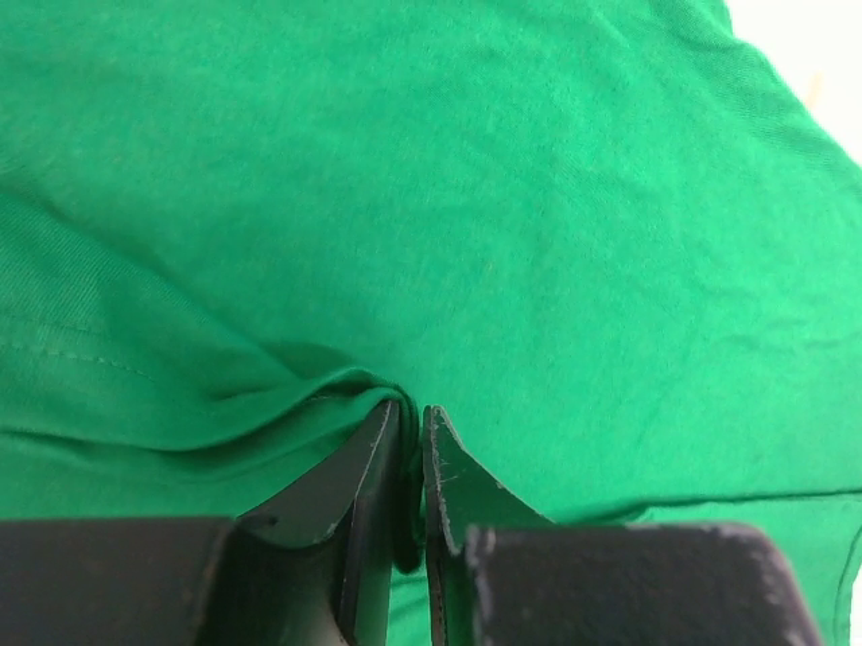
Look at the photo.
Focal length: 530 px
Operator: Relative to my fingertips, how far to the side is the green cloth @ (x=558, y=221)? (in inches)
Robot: Measured left/right from the fingertips, the green cloth @ (x=558, y=221) sits 2.0 in to the right.
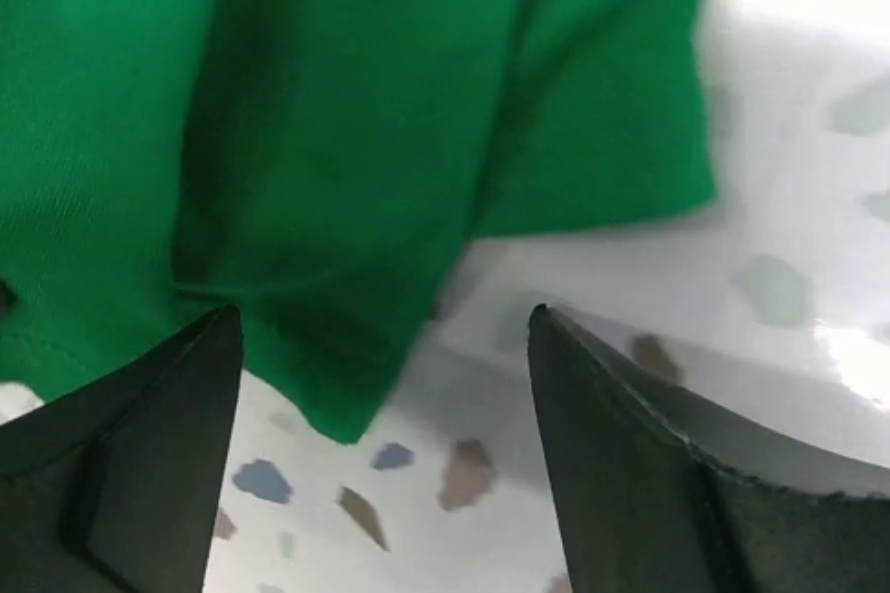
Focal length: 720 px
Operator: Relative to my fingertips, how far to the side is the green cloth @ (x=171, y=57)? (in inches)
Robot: Measured left/right from the fingertips, the green cloth @ (x=171, y=57) sits 1.3 in to the left.
